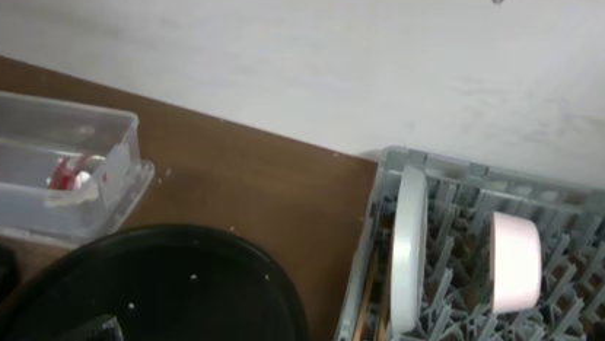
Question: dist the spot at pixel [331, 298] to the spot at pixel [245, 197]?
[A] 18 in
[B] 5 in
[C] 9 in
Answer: C

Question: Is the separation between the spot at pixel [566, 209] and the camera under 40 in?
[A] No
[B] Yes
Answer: B

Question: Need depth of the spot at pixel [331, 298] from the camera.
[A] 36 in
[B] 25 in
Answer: B

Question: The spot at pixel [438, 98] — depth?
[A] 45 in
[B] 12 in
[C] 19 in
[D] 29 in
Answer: D

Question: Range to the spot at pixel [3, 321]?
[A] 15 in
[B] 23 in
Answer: B

